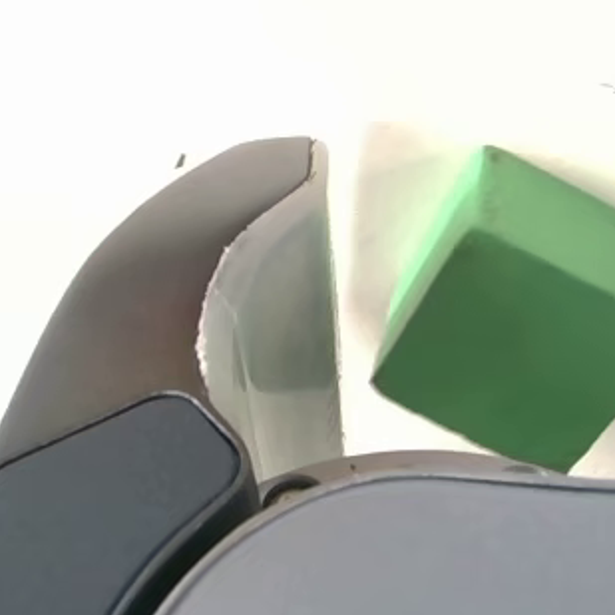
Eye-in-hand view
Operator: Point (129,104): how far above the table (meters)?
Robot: 0.000 m
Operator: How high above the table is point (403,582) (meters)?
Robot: 0.117 m
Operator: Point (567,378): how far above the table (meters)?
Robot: 0.043 m
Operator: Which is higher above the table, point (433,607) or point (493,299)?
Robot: point (433,607)
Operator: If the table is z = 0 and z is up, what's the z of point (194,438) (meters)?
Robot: 0.105 m
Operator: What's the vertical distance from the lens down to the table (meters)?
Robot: 0.155 m
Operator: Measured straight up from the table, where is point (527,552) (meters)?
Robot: 0.113 m
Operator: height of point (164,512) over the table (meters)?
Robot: 0.112 m
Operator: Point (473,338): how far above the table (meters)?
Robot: 0.042 m
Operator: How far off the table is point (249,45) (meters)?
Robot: 0.000 m
